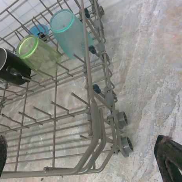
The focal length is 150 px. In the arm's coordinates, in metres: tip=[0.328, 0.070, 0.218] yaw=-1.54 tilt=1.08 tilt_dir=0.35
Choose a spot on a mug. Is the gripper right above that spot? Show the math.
Mug: at (5, 64)
Going straight down, the gripper lands at: (145, 165)
Error right in the image ≈ -0.263 m
Error up in the image ≈ 0.228 m
Image right, in the arm's axes = (cos(yaw), sin(yaw)) = (cos(-1.54), sin(-1.54)) = (0.031, -1.000)
Image up, in the arm's axes = (-sin(yaw), cos(yaw)) = (1.000, 0.031)
Move = error right × image right + error up × image up = -0.263 × (0.031, -1.000) + 0.228 × (1.000, 0.031) = (0.220, 0.270) m
Goal = tip + move = (0.328, 0.070) + (0.220, 0.270) = (0.548, 0.340) m
Distance to move = √(0.220² + 0.270²) = 0.348 m
Lined up (within 0.02 m)? 0.348 ≥ 0.02, so no
